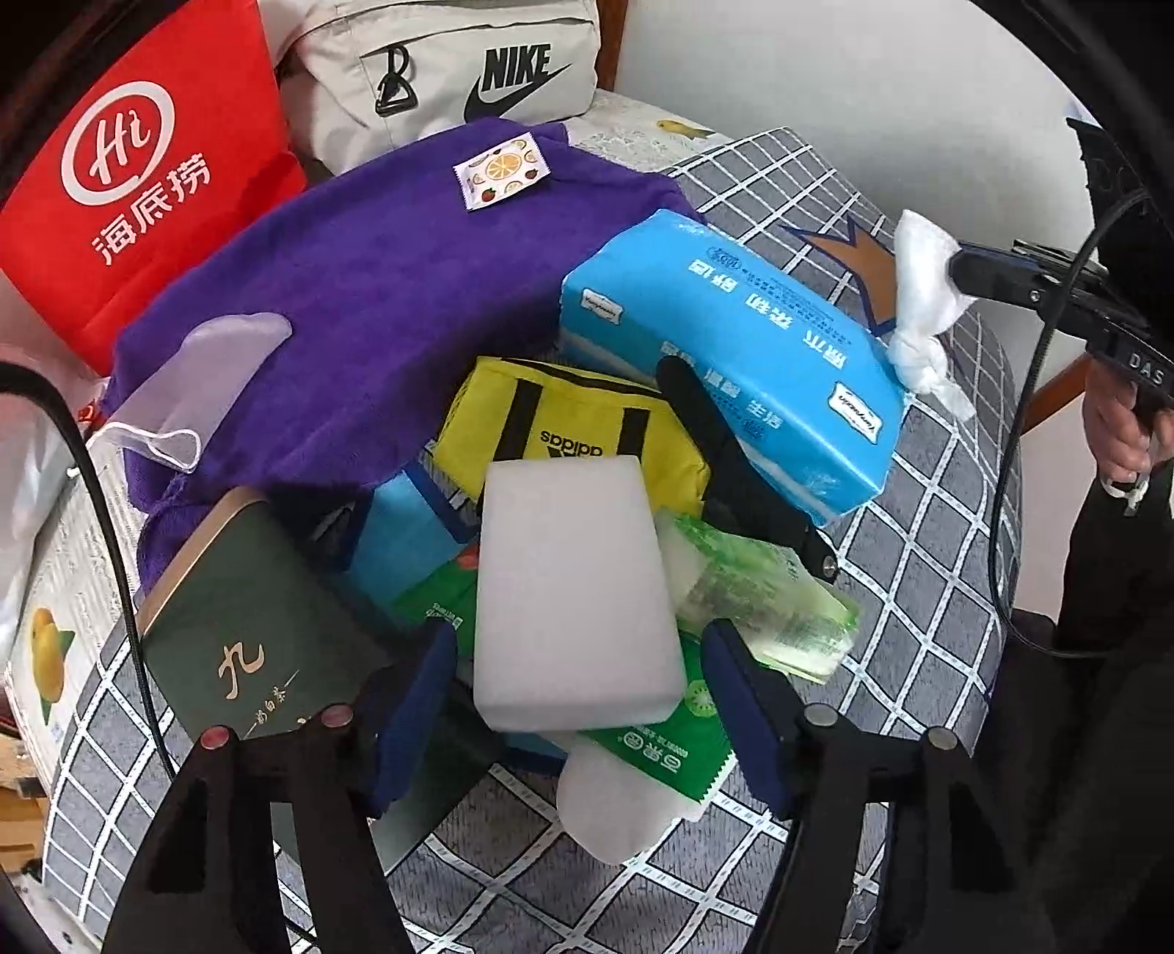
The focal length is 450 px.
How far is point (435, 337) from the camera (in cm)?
20.8
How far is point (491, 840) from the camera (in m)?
0.138
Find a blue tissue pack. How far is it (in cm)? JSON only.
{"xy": [808, 392], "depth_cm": 15.6}
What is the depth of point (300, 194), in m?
0.210
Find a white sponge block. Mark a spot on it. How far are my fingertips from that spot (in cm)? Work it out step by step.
Where the fingertips would meet: at (578, 628), depth ≈ 13.1 cm
White sponge block: at (577, 627), depth ≈ 10.6 cm
Ahead = object depth − fingertip depth = 10.6 − 13.1 = -2.5 cm
Right of the fingertips ≈ 0.0 cm
Down from the fingertips ≈ -0.7 cm
Total distance = √(ahead² + right² + down²) = √((-2.5)² + 0.0² + (-0.7)²) = 2.6 cm
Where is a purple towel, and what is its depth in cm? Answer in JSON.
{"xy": [393, 286], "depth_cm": 22.0}
